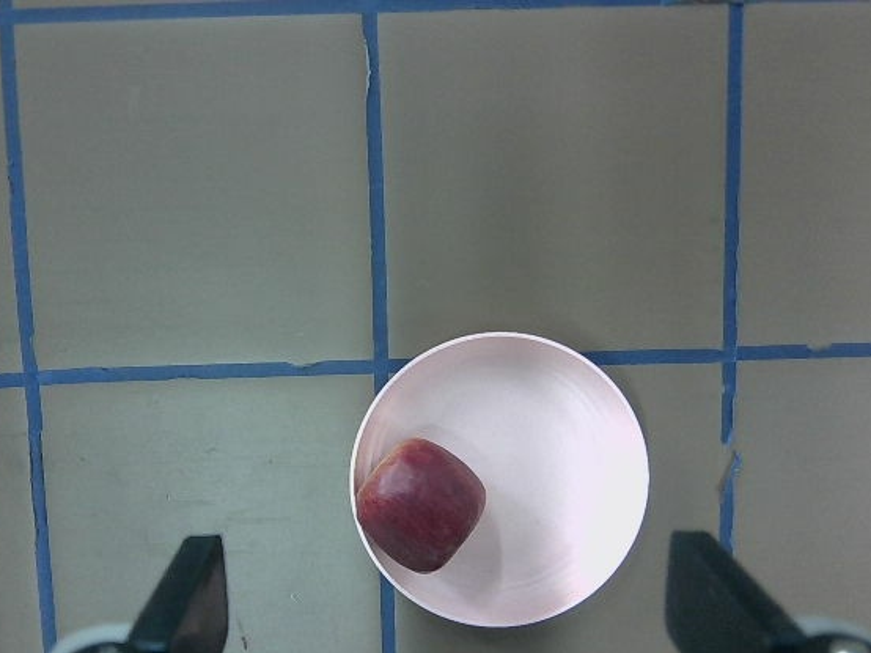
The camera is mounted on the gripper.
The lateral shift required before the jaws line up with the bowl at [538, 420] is eight centimetres right.
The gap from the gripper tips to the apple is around twenty-eight centimetres.
